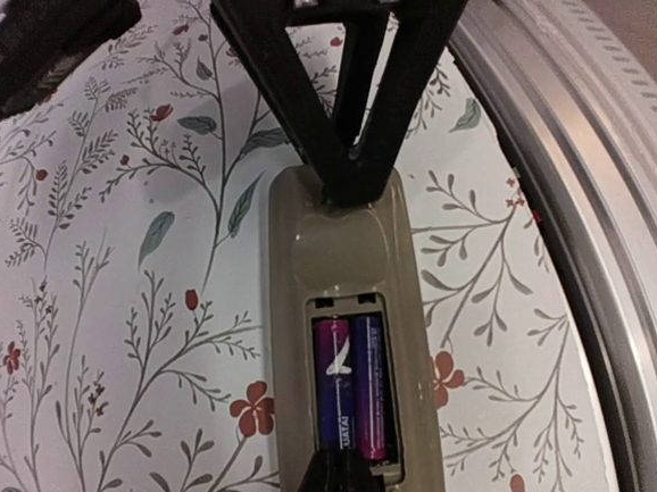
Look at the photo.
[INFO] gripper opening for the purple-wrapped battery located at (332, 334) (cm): 1.0
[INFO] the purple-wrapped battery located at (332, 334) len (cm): 3.7
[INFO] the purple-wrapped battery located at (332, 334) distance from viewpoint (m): 0.111
